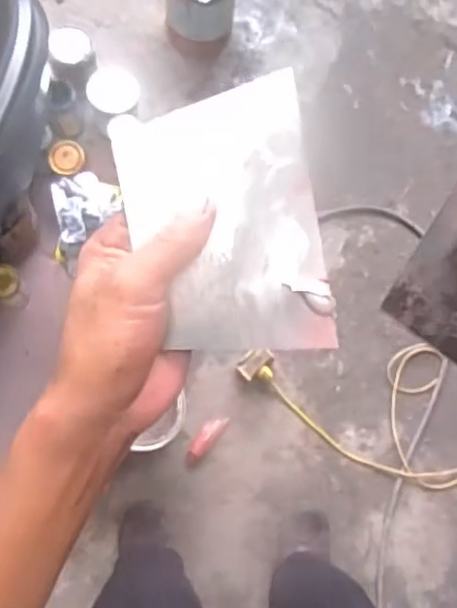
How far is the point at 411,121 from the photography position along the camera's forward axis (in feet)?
5.156

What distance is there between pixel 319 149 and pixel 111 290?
1.345 m

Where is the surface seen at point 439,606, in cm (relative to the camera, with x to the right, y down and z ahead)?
(47.2, 68.0, 136.2)

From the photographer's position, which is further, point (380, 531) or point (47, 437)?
point (380, 531)

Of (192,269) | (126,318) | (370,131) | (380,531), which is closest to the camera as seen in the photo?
(126,318)

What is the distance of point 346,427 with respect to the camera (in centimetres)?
142.7

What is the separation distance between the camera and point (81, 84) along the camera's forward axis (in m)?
1.383

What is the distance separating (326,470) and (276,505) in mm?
139

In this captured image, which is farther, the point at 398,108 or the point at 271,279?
the point at 398,108

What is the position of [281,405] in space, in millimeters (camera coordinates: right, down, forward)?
(118, 228, 1389)

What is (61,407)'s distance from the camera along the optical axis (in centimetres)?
30.4

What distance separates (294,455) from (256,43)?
3.277ft

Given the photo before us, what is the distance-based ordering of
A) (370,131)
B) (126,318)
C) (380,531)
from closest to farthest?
(126,318) < (380,531) < (370,131)

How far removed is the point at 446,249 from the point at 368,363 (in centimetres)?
113.7

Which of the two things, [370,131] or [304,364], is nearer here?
[304,364]

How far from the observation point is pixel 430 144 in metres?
1.577

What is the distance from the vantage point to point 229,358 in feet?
4.575

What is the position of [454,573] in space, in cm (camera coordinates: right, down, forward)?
(51.2, 61.2, 138.0)

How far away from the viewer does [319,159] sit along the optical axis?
157.2 centimetres

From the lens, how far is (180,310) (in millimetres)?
340

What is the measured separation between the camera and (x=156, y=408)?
334mm

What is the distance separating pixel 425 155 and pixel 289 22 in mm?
469

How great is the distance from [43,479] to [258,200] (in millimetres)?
182
